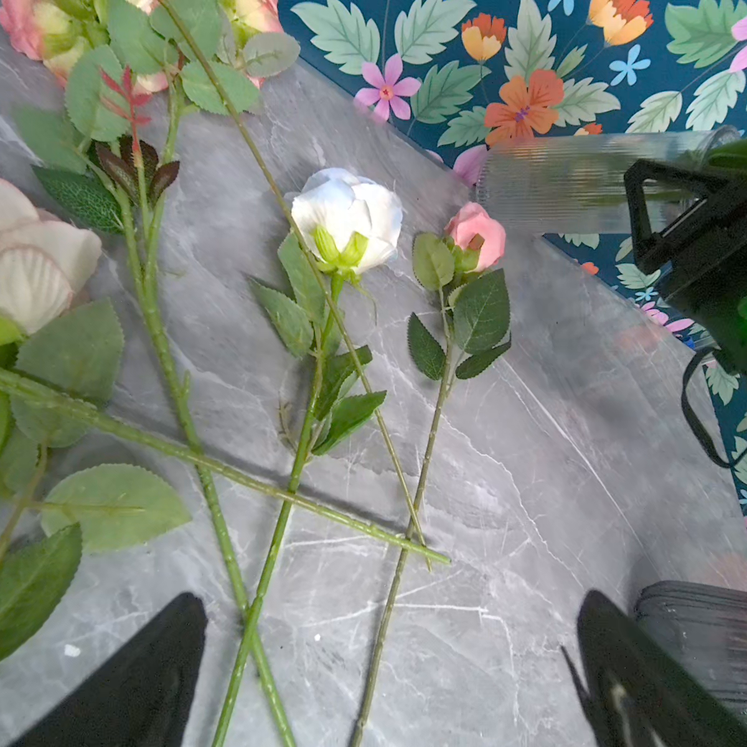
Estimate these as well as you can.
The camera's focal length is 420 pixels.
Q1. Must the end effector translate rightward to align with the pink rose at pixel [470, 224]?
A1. yes

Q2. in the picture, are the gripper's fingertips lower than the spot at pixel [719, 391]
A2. yes

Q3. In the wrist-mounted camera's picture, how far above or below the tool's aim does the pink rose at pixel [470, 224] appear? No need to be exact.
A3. up 4 centimeters

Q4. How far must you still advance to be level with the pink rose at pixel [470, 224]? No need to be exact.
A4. 31 centimeters

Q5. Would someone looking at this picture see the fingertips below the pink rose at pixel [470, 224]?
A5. yes

